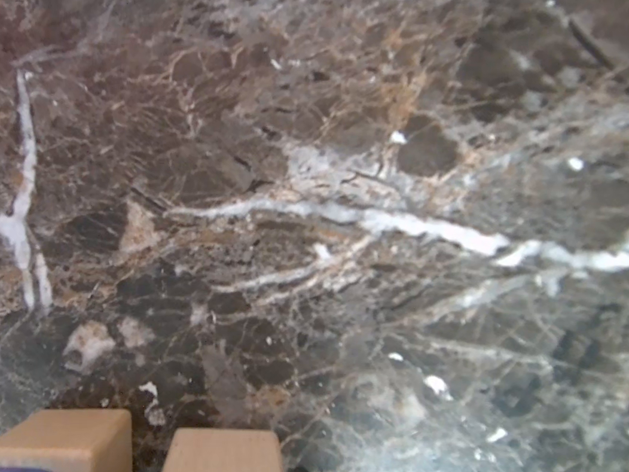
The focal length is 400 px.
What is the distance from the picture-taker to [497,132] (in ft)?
0.42

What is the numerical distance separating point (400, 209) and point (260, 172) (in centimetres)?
4.0

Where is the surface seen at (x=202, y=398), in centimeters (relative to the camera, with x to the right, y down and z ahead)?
(-3.2, 4.4, 11.1)

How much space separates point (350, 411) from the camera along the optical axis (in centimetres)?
11.7

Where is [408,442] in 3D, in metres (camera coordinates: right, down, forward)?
(0.024, 0.053, 0.118)

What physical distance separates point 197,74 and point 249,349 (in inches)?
3.07

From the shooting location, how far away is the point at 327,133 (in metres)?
0.12

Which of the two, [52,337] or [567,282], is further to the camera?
[567,282]

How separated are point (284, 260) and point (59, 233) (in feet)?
0.23

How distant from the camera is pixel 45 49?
0.11 m

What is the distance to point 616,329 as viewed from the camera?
0.13 metres

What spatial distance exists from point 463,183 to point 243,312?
0.227ft

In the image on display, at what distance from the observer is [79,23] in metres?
0.11

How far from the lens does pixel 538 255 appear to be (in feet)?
0.42

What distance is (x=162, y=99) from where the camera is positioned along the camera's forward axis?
0.381 ft

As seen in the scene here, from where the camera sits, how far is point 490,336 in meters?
0.12

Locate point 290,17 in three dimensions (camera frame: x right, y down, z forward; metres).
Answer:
(-0.008, -0.060, 0.123)

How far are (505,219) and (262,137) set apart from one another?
0.07m

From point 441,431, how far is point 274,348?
0.163 ft
